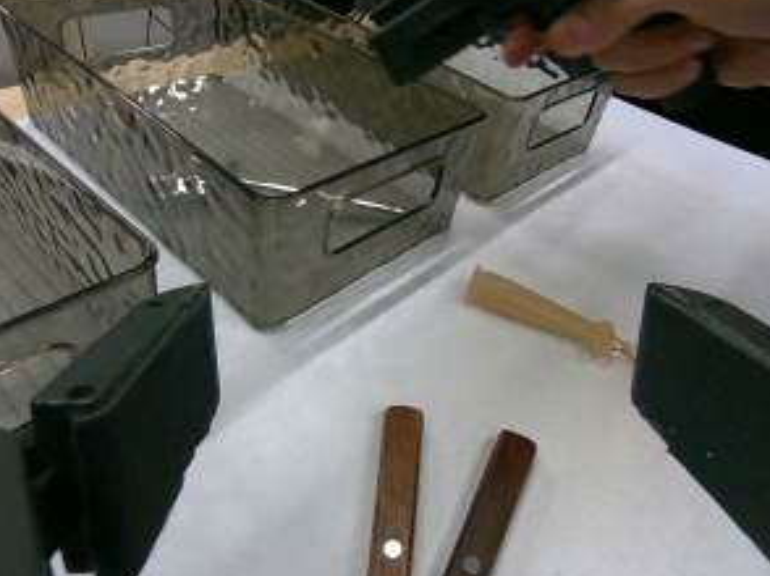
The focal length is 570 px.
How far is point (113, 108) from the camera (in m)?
0.278
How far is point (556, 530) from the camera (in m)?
0.216
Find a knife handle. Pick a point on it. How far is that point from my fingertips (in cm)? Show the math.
Where the fingertips would meet: at (430, 313), depth ≈ 11.4 cm
Knife handle: at (480, 540), depth ≈ 19.9 cm
Ahead = object depth - fingertip depth = 19.9 - 11.4 = 8.5 cm
Right of the fingertips ≈ 2.5 cm
Down from the fingertips ≈ 8.6 cm
Straight-line distance = √(ahead² + right² + down²) = √(8.5² + 2.5² + 8.6²) = 12.3 cm
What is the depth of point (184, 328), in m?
0.084
